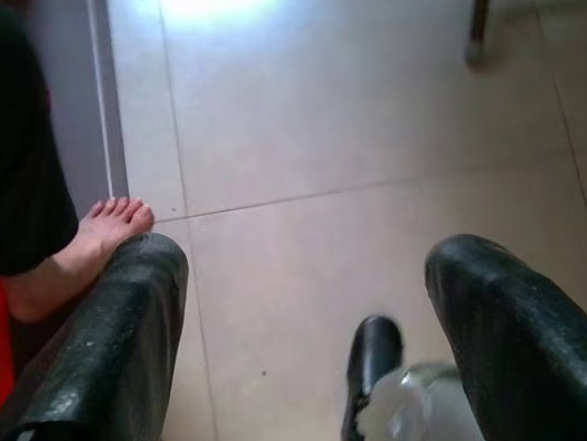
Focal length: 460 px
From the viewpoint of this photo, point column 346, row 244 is 67.4 cm away.
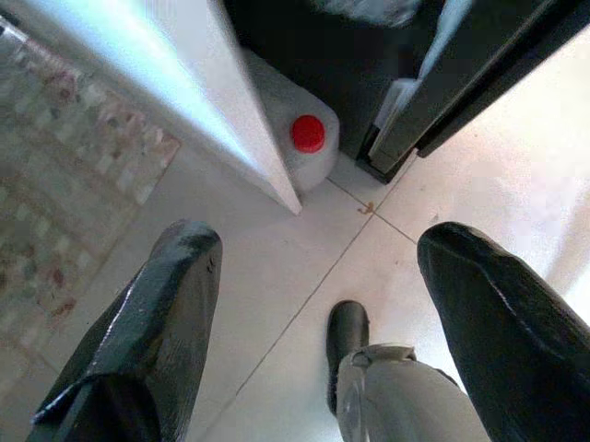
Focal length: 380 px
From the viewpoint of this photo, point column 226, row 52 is 13.7 cm away.
